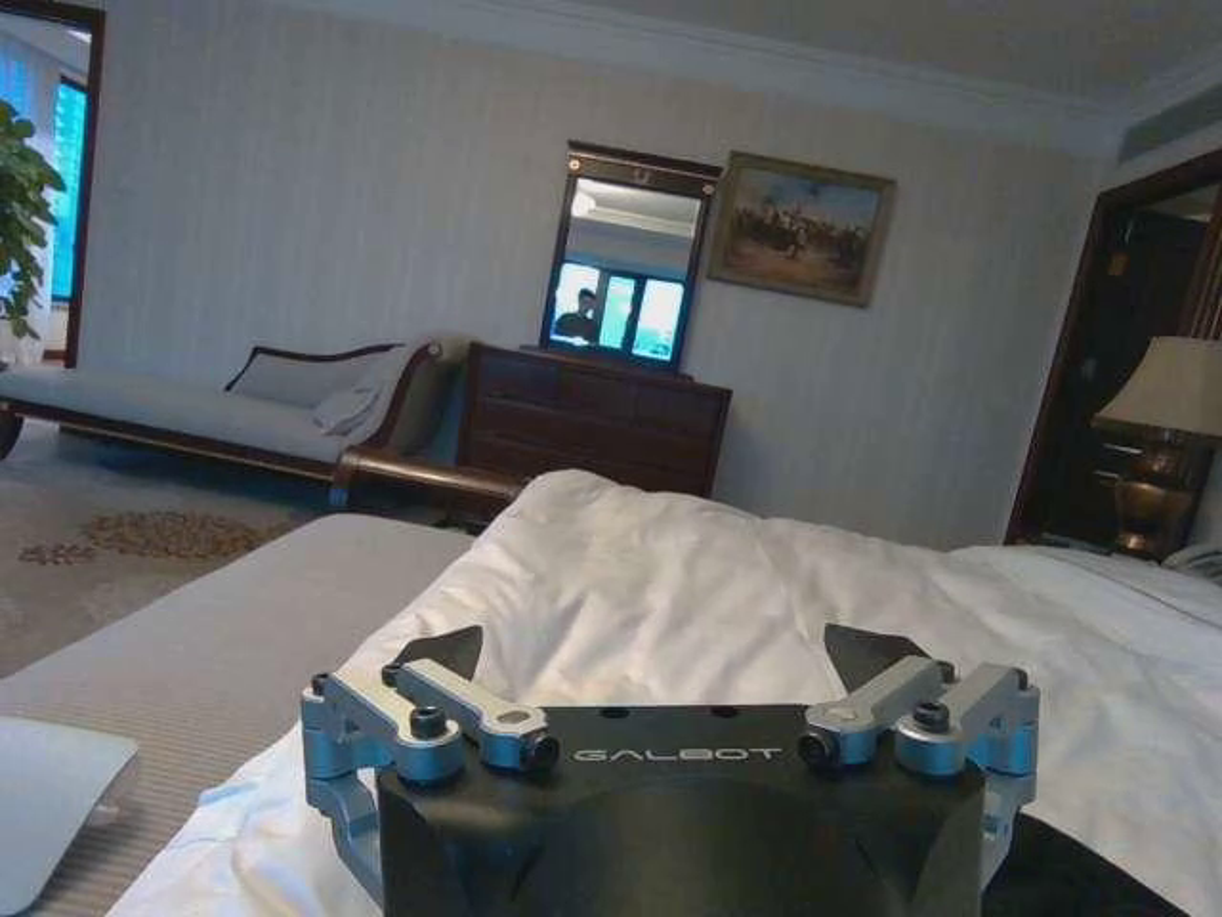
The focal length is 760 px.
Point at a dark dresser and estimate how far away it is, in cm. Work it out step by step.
Position in the image: (545, 411)
Edge pixels: (467, 406), (721, 435)
Apparent size = √((721 - 467)² + (435 - 406)²) = 256 px
Real size ≈ 112.8 cm
Distance = focal length · real size / apparent size = 760 · 112.8 / 256 = 334.9 cm
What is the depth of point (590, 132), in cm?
361.5
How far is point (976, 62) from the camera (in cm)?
330.7
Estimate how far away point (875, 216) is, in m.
3.616
